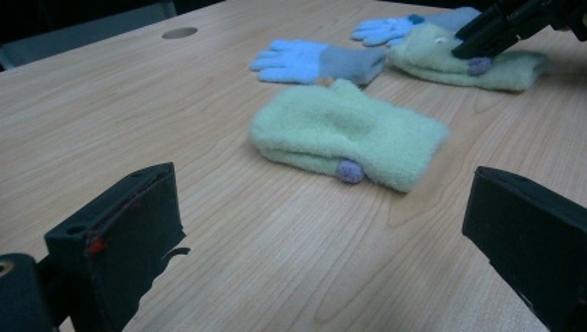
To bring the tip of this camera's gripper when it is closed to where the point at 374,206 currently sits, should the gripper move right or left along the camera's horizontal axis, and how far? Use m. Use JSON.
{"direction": "right", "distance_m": 0.034}

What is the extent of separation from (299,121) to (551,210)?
140 mm

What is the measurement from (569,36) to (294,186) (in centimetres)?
34.5

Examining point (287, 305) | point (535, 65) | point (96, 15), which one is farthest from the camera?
point (96, 15)

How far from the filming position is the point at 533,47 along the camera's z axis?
11.67 inches

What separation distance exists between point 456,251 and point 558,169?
0.092m

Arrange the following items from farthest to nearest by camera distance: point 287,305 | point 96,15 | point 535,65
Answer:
point 96,15, point 535,65, point 287,305

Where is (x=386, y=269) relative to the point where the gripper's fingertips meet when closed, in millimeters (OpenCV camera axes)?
(32, 38, 20)

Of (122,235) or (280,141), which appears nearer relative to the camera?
(122,235)

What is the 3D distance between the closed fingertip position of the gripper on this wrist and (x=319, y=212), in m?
0.051

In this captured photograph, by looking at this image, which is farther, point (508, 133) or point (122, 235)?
point (508, 133)

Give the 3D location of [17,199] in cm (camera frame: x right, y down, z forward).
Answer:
(-17.3, 2.1, 18.7)

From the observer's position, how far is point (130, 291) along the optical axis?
0.224 feet

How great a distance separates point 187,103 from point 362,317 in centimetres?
22.2

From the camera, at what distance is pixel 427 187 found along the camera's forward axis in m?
0.168

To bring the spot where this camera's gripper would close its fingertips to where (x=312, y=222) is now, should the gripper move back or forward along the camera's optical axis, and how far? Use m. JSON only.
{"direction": "forward", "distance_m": 0.043}

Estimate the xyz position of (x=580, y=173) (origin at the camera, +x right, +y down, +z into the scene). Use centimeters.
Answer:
(16.1, 0.4, 16.7)

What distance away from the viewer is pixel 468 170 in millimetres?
175

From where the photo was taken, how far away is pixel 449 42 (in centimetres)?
25.5

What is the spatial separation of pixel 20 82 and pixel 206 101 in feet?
0.807

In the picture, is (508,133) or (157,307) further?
(508,133)

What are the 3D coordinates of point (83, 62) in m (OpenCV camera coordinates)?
(-0.259, -0.128, 0.368)

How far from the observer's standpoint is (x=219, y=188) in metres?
0.180

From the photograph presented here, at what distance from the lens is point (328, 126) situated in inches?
7.35

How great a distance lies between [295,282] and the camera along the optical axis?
0.434 feet

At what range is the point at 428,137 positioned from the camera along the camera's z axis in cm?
17.3

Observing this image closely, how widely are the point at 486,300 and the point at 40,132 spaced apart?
1.070ft
